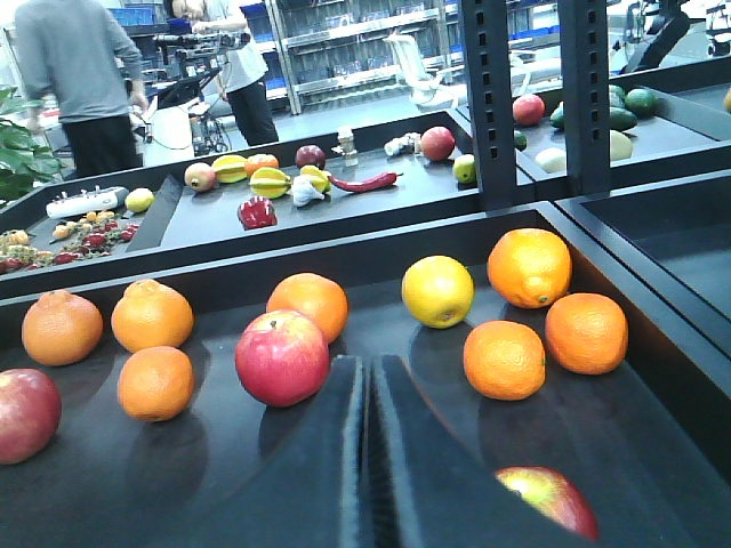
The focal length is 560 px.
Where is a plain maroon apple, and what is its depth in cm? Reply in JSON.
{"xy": [29, 393], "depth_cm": 57.3}
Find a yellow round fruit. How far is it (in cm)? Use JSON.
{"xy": [438, 285], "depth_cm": 62.9}
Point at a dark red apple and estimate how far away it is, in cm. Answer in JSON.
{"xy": [546, 490], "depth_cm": 33.6}
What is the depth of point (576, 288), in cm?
65.5
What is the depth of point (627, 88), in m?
1.49
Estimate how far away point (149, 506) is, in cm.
49.2
